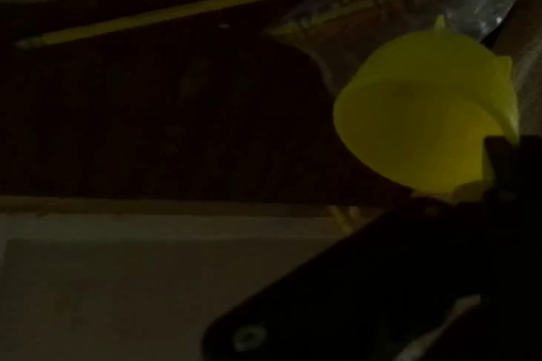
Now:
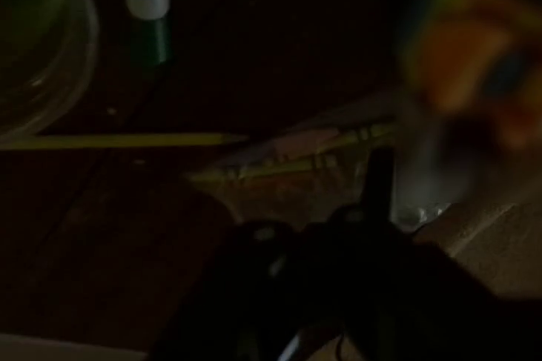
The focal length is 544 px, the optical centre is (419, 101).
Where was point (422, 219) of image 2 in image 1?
[484, 30]
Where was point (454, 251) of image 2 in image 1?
[525, 67]
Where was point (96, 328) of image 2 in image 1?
[231, 184]
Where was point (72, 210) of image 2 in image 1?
[183, 80]
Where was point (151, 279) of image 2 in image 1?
[263, 134]
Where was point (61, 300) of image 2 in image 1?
[197, 163]
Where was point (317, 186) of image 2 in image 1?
[384, 20]
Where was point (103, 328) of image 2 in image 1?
[236, 183]
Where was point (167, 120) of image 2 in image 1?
out of view
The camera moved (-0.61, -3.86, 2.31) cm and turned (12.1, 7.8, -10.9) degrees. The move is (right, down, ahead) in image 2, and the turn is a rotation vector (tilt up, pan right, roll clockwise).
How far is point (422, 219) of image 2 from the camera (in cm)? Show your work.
Same point in image 1: (484, 30)
Lens distortion: small
With the camera's turn undone = (484, 30) rotated by (-12.1, -7.8, 10.9) degrees = (411, 151)
Parallax in y = 151 - 219 = -68 px
Pixels from centre = 151 - 101 = 50 px
Depth = (focal length × move down - pixels from centre × move ahead) / parallax = (544 × (-3.86) - 50 × 2.31) / (-68) = (-2099.84 - 115.5) / (-68) = -2215.34 / (-68) = 32.6 cm
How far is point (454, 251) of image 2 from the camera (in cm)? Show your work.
Same point in image 1: (525, 67)
Lens distortion: small
With the camera's turn undone = (525, 67) rotated by (-12.1, -7.8, 10.9) degrees = (444, 195)
Parallax in y = 195 - 251 = -56 px
Pixels from centre = 195 - 101 = 94 px
Depth = (focal length × move down - pixels from centre × move ahead) / parallax = (544 × (-3.86) - 94 × 2.31) / (-56) = (-2099.84 - 217.14) / (-56) = -2316.98 / (-56) = 41.4 cm
